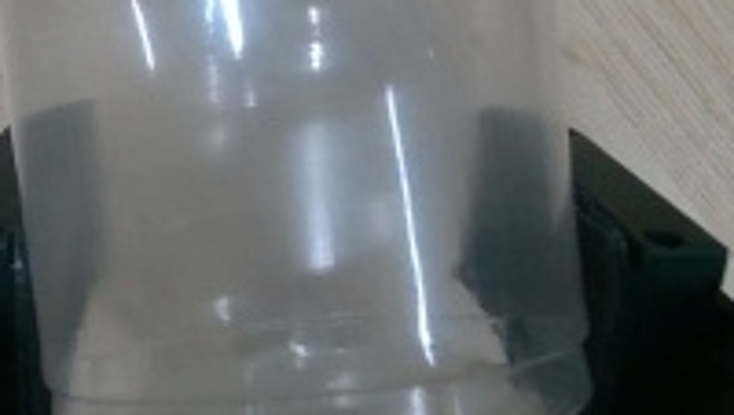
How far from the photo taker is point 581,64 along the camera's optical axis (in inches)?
7.76

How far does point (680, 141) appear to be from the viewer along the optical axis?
202mm

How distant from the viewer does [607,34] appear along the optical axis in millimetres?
200

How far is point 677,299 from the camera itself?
0.079 meters

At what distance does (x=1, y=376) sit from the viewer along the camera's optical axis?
7.2cm

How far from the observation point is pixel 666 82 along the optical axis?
0.665 feet

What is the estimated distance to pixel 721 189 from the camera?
20.3cm

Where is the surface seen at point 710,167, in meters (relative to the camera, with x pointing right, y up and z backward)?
(0.077, 0.010, -0.203)

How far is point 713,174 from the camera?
0.203m

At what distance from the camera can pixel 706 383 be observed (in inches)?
3.21
